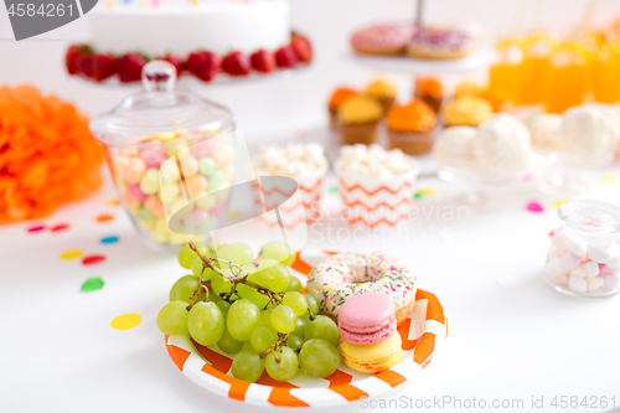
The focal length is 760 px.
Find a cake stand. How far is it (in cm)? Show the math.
Location: (199, 82)
Opposite edges: (72, 77), (308, 67)
Span in pixels = sqrt((308 - 72)^2 + (77 - 67)^2) = 236 px
Actual span ≈ 28.5 cm
Depth = focal length * actual span / span in pixels = 760 * 28.5 / 236 = 91.8 cm
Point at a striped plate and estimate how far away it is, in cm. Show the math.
Location: (311, 387)
Opposite edges: (185, 375), (443, 340)
Span in pixels = sqrt((443 - 185)^2 + (375 - 340)^2) = 260 px
Actual span ≈ 21.5 cm
Depth = focal length * actual span / span in pixels = 760 * 21.5 / 260 = 62.8 cm
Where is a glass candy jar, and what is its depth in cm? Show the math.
Location: (168, 158)
Opposite edges: (153, 61), (180, 244)
Span in pixels = sqrt((180 - 153)^2 + (244 - 61)^2) = 185 px
Actual span ≈ 19.2 cm
Depth = focal length * actual span / span in pixels = 760 * 19.2 / 185 = 78.9 cm
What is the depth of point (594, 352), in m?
0.669
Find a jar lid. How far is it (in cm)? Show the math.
Location: (160, 113)
Opposite edges: (91, 122), (230, 111)
Span in pixels = sqrt((230 - 91)^2 + (122 - 111)^2) = 139 px
Actual span ≈ 14.6 cm
Depth = focal length * actual span / span in pixels = 760 * 14.6 / 139 = 79.8 cm
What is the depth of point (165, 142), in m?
0.776
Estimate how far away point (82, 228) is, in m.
0.915
